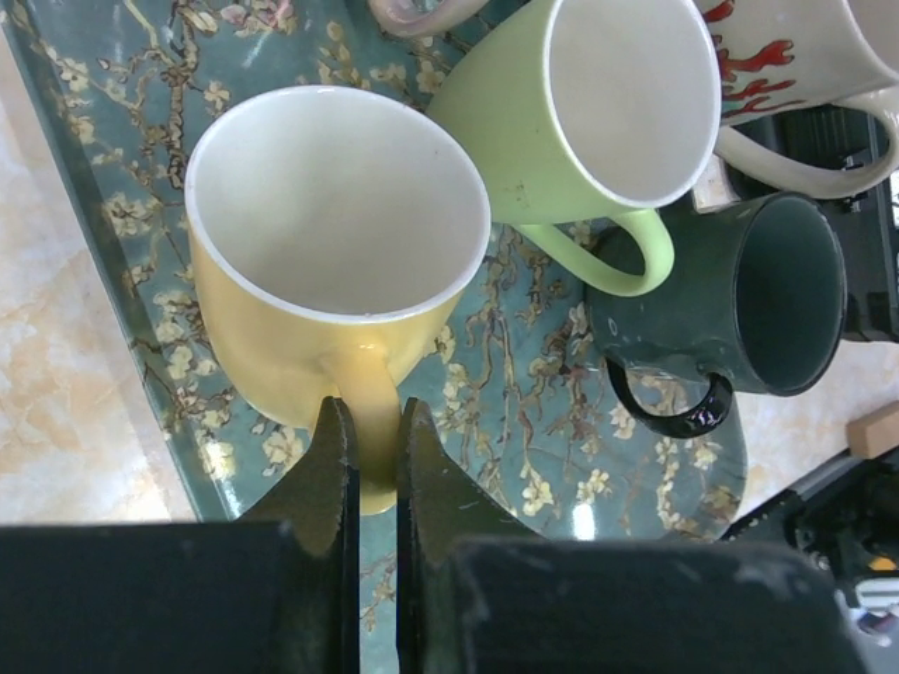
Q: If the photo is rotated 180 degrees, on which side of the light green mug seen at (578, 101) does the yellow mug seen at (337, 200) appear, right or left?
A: Right.
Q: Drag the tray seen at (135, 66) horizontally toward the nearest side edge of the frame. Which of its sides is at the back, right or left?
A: Right.
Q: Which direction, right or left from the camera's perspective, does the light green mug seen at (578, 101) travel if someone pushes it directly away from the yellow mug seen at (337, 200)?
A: Right.
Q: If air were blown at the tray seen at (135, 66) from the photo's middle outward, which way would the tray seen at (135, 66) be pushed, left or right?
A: Left.
